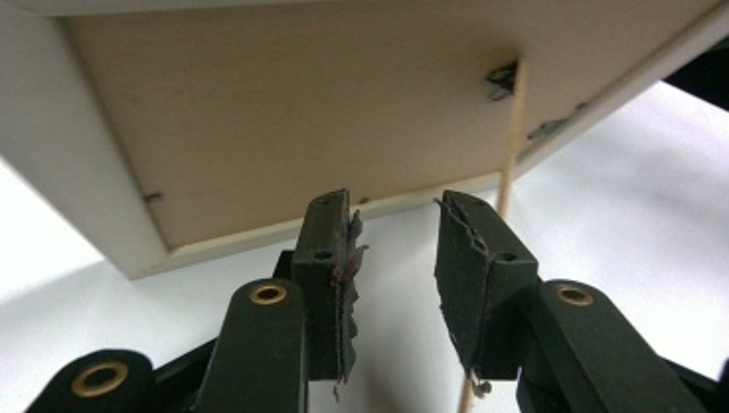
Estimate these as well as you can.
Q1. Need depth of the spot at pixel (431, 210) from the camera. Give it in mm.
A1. 281

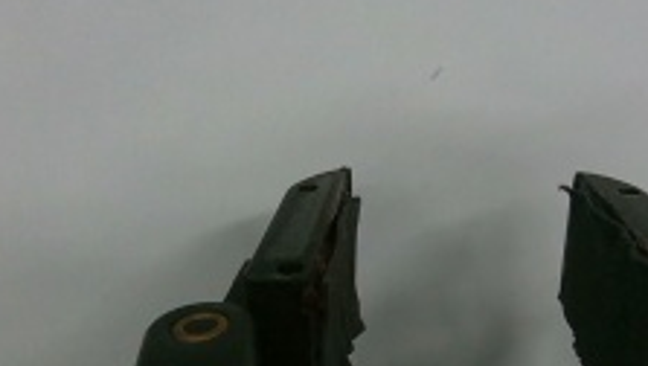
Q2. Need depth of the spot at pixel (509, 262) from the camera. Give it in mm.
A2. 124

